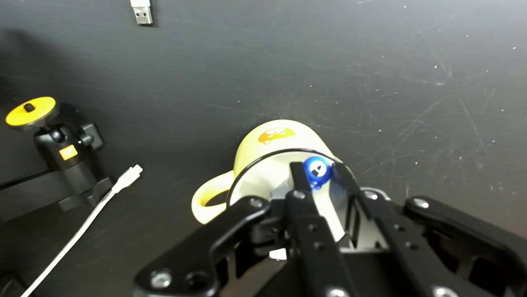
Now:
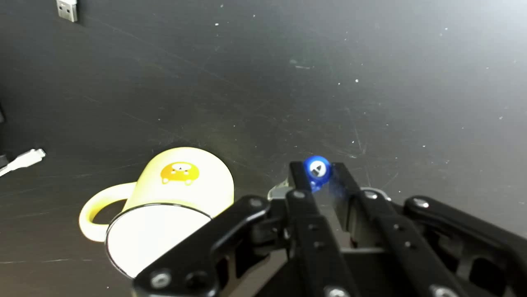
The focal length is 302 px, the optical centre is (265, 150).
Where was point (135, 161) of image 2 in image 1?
[224, 153]
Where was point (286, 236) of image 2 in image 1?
on the gripper
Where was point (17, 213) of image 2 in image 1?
[125, 243]
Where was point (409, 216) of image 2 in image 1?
on the gripper
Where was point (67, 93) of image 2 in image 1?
[153, 98]
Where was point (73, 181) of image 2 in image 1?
[171, 192]
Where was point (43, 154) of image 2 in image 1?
[140, 169]
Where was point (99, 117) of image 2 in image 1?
[185, 115]
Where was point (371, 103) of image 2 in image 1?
[444, 17]
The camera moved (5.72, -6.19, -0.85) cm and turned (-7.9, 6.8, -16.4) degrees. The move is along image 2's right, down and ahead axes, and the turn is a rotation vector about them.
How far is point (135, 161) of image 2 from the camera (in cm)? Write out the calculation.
Match in image 1: (224, 153)
Lens distortion: small
Corrected for the turn = (224, 153) rotated by (7.9, -6.8, 16.4) degrees = (193, 94)
Shift in y = 94 − 161 = -67 px
Pixels from centre = 94 − 150 = -56 px
Depth = (focal length × move down − pixels from centre × move ahead) / shift = (302 × (-6.19) − (-56) × (-0.85)) / (-67) = (-1869.38 − 47.6) / (-67) = -1916.98 / (-67) = 28.6 cm
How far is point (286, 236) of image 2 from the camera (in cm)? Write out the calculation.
Match in image 1: it moves with the camera, so can't triangulate
Depth by eye ≈ 12.3 cm
